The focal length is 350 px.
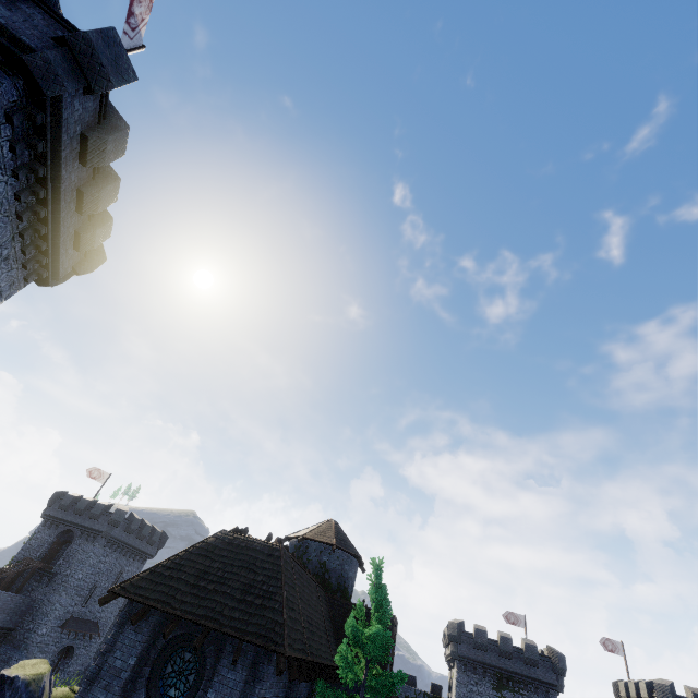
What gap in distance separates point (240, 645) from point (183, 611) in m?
2.46

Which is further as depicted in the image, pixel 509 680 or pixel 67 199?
pixel 509 680

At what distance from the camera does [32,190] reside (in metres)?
12.0

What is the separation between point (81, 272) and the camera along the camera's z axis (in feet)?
57.5

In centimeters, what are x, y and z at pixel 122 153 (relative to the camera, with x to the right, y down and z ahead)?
(-887, -767, 1367)

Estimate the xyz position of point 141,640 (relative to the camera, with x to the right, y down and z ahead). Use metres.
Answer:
(-7.07, 9.93, 11.88)

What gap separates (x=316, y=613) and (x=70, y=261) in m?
21.1

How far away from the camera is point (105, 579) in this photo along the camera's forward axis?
42.1m

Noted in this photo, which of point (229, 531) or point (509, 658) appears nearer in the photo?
point (229, 531)

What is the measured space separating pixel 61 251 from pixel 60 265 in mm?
906

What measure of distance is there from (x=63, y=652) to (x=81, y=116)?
55580 millimetres

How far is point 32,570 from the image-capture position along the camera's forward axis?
38000mm

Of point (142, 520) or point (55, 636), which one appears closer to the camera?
point (55, 636)

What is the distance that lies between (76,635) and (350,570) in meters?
36.8

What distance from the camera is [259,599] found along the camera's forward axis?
12641mm

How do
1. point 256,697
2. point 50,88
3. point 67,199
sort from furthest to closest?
1. point 67,199
2. point 256,697
3. point 50,88

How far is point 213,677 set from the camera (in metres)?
11.2

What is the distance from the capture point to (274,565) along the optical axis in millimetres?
14078

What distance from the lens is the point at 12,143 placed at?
10.2m

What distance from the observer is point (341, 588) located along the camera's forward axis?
23562 millimetres

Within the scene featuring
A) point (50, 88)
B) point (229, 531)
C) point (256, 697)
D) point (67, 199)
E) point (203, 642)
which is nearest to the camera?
point (50, 88)

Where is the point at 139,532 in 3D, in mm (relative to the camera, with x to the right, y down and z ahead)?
(-27409, 23992, 45562)

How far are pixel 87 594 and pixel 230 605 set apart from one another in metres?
42.4
